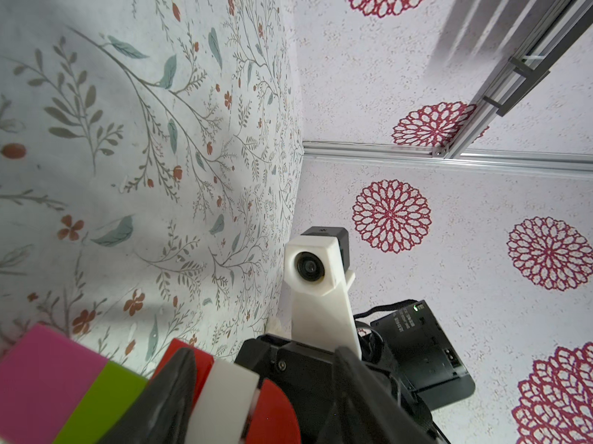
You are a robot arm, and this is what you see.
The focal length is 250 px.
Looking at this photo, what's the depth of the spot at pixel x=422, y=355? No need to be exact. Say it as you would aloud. twenty-one centimetres
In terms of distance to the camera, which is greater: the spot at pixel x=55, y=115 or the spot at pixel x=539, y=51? the spot at pixel x=539, y=51
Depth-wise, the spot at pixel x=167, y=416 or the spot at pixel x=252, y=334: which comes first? the spot at pixel x=167, y=416
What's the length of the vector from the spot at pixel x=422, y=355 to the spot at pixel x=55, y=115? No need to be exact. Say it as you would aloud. twenty-seven centimetres
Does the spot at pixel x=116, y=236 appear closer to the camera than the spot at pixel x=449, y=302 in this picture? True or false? true
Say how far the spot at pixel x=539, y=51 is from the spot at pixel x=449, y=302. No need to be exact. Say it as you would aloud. fifty-one centimetres
